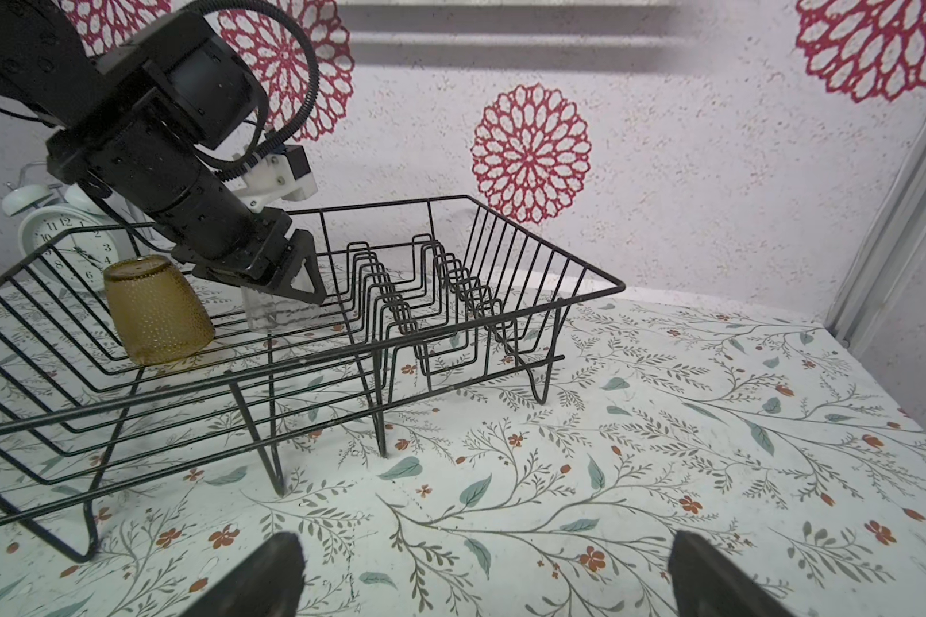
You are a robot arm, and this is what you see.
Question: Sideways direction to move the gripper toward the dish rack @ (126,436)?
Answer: Left

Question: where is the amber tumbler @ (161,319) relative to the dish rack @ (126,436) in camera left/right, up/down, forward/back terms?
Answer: 0.0 cm right; 9.3 cm up; 3.4 cm forward

